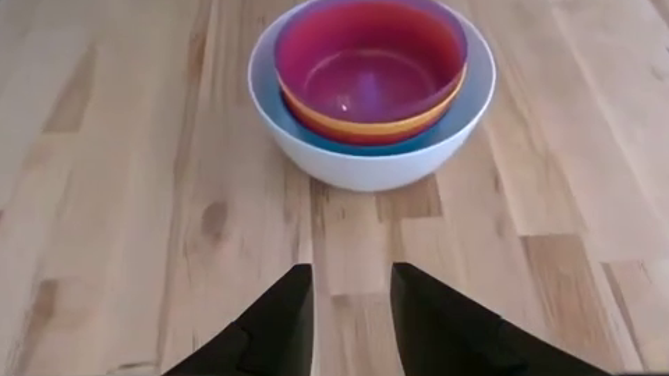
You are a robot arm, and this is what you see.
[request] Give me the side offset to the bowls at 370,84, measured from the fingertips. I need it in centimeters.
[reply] 3.4 centimeters right
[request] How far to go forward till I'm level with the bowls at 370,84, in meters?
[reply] Roughly 0.248 meters
